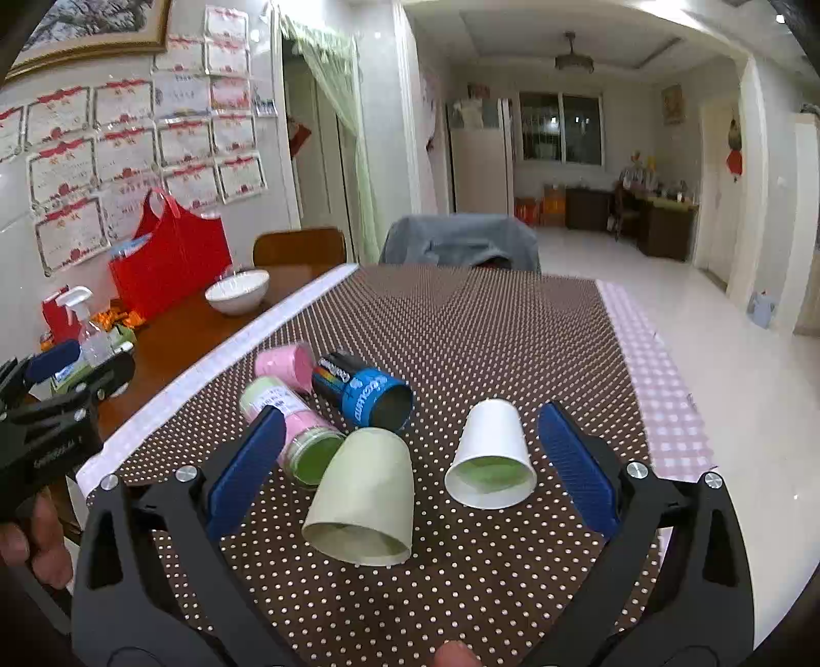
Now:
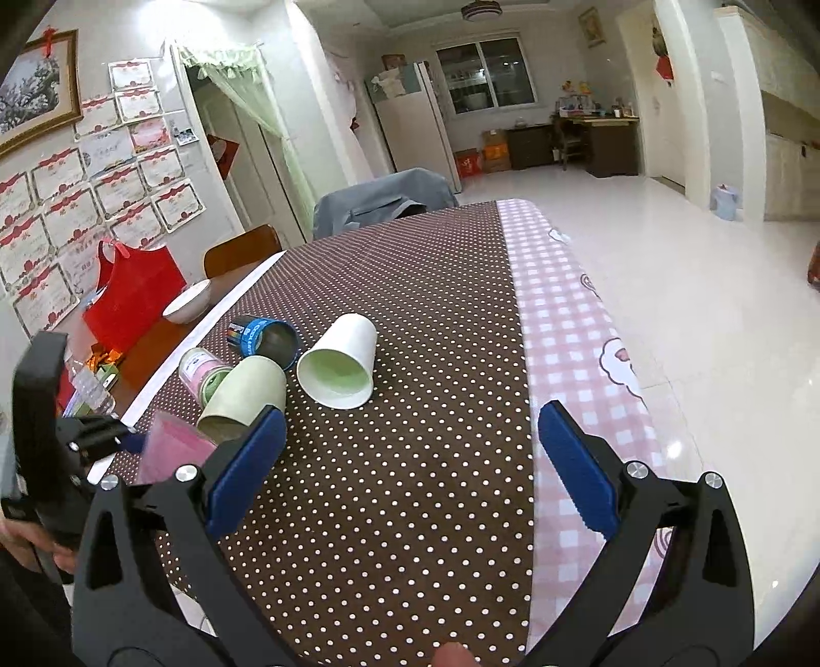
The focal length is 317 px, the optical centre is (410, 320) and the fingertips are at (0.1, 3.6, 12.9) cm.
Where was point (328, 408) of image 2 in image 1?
[460, 504]
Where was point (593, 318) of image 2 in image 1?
[700, 443]
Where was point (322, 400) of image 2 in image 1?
[458, 497]
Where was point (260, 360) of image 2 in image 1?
[390, 438]
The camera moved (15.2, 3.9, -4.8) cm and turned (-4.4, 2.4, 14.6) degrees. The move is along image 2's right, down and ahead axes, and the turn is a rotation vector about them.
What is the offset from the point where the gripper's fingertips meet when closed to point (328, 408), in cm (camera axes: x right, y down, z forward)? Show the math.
Match in image 1: (460, 504)
Lens distortion: too large to triangulate
Depth ≈ 30.2 cm
Right of the camera ≈ -8.2 cm
Down from the camera ≈ 8.8 cm
Offset = (right, down, depth) - fingertips = (-8.2, 8.8, 30.2) - (0.1, 3.6, 12.9) = (-8.3, 5.2, 17.3) cm
Between the fingers? no
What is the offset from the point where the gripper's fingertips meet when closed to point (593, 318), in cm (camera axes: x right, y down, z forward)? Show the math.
Match in image 1: (700, 443)
Lens distortion: too large to triangulate
Depth ≈ 29.5 cm
Right of the camera ≈ 19.3 cm
Down from the camera ≈ -0.3 cm
Offset = (right, down, depth) - fingertips = (19.3, -0.3, 29.5) - (0.1, 3.6, 12.9) = (19.2, -3.9, 16.6) cm
Between the fingers? no
